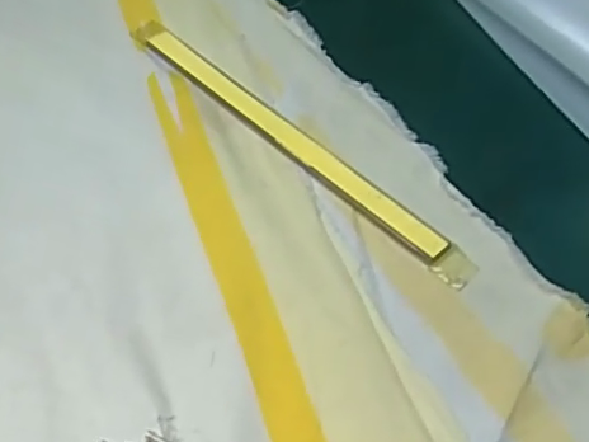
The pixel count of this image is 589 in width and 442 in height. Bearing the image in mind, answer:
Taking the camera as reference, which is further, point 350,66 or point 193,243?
point 350,66

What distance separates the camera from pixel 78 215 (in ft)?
0.99

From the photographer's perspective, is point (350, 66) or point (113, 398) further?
point (350, 66)

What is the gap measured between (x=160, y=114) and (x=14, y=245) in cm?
8.6

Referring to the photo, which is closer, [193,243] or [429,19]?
[193,243]

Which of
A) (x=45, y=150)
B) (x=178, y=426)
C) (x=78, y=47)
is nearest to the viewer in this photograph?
(x=178, y=426)

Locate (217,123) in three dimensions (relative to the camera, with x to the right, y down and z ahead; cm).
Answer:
(-3.5, -4.4, 32.2)

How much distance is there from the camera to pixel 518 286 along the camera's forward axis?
27.1cm

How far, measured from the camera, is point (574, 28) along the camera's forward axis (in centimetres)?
33.8

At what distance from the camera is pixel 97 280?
0.931 feet

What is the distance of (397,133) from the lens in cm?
32.0

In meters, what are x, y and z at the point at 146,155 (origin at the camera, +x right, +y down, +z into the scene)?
(-0.065, -0.029, 0.316)

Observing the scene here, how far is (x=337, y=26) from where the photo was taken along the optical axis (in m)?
0.36

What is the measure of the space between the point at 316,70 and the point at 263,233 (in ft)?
0.32

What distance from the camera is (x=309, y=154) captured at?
1.014 feet

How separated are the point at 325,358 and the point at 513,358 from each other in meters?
0.07

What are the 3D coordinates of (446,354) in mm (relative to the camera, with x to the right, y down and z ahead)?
(54, 48, 258)

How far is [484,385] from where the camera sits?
250 millimetres

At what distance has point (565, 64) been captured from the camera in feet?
1.09

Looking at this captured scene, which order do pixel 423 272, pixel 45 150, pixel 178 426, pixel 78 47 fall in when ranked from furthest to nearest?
1. pixel 78 47
2. pixel 45 150
3. pixel 423 272
4. pixel 178 426

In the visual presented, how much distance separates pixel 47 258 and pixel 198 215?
64 mm

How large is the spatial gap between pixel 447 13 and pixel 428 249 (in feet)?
0.46

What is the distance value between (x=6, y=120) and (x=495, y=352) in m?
0.24
